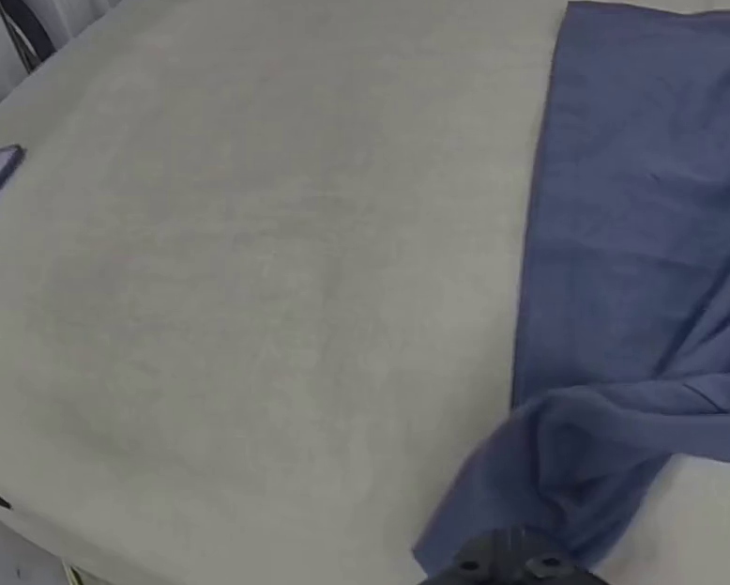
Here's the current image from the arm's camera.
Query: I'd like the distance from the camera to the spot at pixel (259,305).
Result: 269 millimeters
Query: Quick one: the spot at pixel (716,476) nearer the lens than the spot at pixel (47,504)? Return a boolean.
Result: true
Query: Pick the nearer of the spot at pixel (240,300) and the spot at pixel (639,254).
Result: the spot at pixel (639,254)
